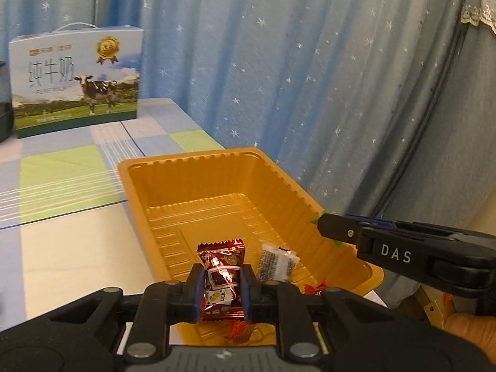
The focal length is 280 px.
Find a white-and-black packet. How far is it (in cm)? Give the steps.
Pixel: (275, 263)
Opposite edges: (259, 261), (295, 268)
Apparent size = √((295 − 259)² + (268 − 261)²) = 37 px
Physical size ≈ 4.2 cm
Depth = focal length × physical size / apparent size = 280 × 4.2 / 37 = 31.8 cm
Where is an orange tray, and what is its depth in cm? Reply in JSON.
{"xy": [215, 161], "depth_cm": 39.0}
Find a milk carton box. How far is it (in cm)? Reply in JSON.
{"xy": [75, 82], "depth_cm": 45.6}
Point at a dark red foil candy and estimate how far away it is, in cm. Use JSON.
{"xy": [220, 265], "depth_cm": 15.1}
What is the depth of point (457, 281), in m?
0.09
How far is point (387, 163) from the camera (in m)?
1.10
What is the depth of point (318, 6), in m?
0.69
